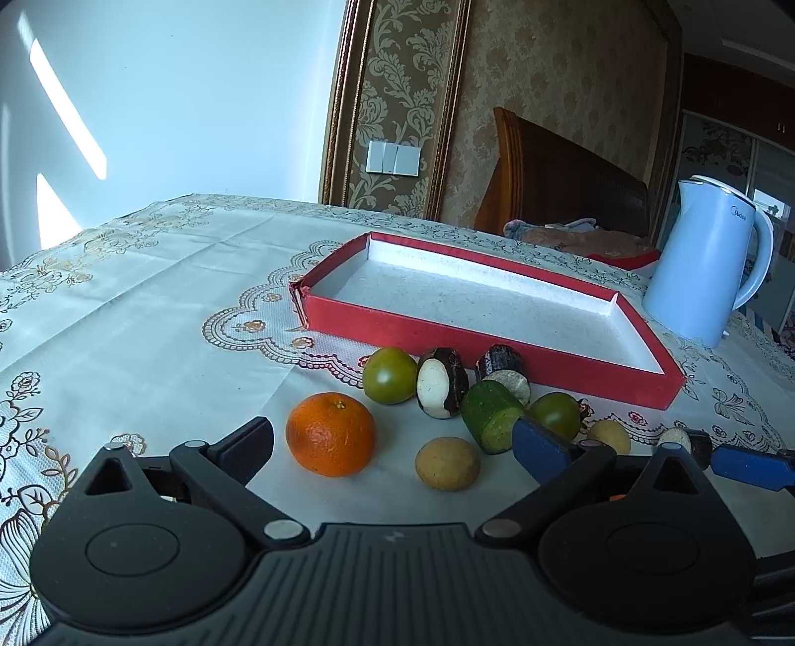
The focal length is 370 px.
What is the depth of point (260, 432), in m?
0.124
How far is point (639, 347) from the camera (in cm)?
31.7
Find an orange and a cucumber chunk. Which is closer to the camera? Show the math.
Orange: at (330, 432), depth ~ 16.0 cm
Cucumber chunk: at (489, 416), depth ~ 19.1 cm
Compare the depths: 16.0 < 19.1
Closer to the camera: orange
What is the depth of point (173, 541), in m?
0.050
